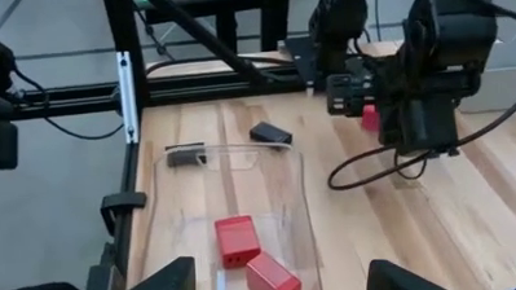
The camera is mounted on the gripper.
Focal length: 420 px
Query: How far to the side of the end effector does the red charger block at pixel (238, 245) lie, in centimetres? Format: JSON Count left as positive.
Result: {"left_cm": 1.6}
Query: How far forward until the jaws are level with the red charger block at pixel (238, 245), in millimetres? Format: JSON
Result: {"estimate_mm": 344}
